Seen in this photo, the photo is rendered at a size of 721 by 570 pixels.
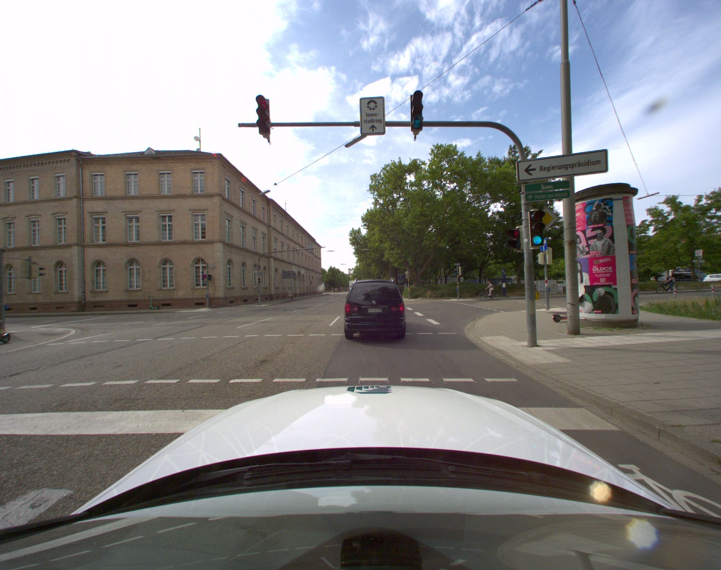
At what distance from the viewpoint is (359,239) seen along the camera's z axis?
50873 millimetres

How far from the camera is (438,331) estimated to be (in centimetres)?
884

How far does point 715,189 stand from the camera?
1152 inches

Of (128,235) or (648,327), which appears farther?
(128,235)

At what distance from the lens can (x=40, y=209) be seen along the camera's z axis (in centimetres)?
2452

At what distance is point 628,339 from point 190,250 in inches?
1125

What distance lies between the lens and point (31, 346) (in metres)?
8.40

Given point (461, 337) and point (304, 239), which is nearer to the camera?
point (461, 337)

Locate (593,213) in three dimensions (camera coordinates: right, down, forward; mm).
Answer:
(6684, -2017, 7909)

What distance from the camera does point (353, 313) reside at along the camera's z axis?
697 cm

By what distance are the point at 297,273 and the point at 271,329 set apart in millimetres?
41545

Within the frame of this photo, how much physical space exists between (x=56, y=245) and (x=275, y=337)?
99.4 feet

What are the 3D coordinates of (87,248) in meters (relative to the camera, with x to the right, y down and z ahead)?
(-24.90, -3.06, 24.16)

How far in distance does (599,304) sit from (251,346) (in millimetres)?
9781

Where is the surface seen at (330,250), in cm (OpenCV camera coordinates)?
(-646, -593, 4978)

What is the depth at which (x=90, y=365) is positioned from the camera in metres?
5.63

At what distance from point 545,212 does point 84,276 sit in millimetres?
34385

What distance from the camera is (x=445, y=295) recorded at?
28.2 meters

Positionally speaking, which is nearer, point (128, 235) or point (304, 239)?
point (128, 235)

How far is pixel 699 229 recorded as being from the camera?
2907 centimetres

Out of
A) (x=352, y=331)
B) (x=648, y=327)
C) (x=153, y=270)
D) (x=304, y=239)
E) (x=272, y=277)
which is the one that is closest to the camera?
(x=352, y=331)

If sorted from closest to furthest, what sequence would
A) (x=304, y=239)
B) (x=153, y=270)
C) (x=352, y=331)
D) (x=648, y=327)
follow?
(x=352, y=331) < (x=648, y=327) < (x=153, y=270) < (x=304, y=239)

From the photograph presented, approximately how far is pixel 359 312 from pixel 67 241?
31.8 meters
